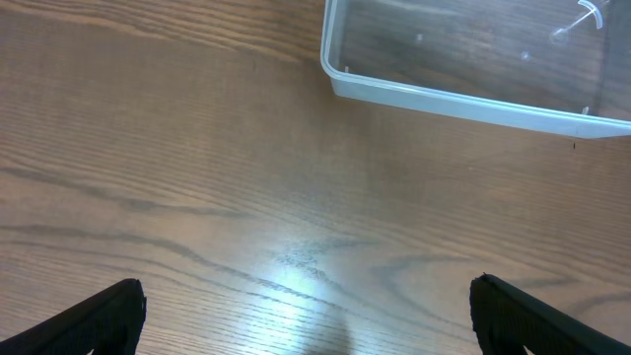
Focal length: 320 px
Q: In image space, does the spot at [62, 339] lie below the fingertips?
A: Yes.
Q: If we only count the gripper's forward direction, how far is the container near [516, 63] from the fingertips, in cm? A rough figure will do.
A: About 31 cm.
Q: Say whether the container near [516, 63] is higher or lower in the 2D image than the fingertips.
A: In the 2D image, the container near [516, 63] appears higher than the fingertips.
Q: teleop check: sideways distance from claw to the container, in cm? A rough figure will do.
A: 23 cm to the right, more or less.
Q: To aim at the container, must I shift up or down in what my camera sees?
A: Shift up, then it points at the container.
